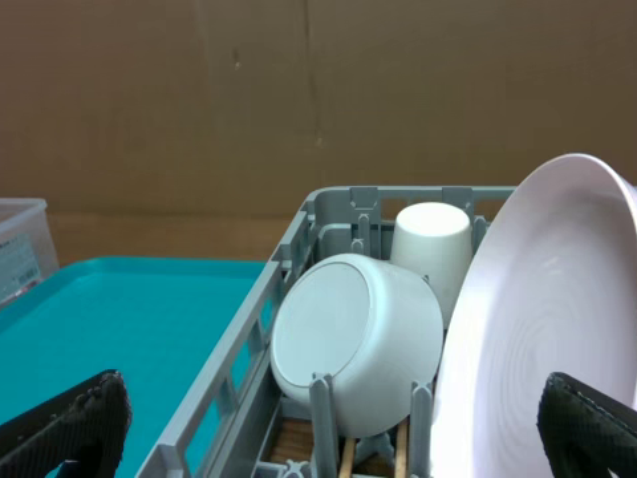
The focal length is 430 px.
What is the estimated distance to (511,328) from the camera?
250mm

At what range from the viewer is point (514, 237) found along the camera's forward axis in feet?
0.815

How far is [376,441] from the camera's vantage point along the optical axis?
0.869ft

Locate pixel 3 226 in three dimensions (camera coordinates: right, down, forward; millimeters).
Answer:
(-321, -13, 445)

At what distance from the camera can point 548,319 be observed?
0.220m

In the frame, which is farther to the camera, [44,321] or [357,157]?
[357,157]

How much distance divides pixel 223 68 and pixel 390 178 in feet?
0.889

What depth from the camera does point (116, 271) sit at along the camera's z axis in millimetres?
535

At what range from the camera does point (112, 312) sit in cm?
45.8

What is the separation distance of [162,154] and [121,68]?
0.430ft

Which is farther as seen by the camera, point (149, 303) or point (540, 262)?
point (149, 303)

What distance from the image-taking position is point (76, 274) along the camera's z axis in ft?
1.723

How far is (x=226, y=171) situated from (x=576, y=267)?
53.3cm

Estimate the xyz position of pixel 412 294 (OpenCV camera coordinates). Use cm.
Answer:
(5.6, 3.3, 25.7)

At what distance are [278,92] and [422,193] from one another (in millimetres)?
261

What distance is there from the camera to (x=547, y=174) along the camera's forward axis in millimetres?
206

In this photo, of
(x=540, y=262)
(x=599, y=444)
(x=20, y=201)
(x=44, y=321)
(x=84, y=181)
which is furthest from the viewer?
(x=84, y=181)

